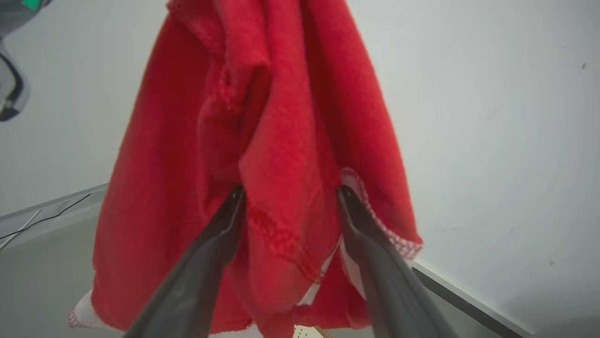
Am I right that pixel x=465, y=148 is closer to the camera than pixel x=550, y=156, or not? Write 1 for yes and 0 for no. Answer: 0
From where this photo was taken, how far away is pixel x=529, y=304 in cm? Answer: 44.7
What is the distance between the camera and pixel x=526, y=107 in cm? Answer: 36.6
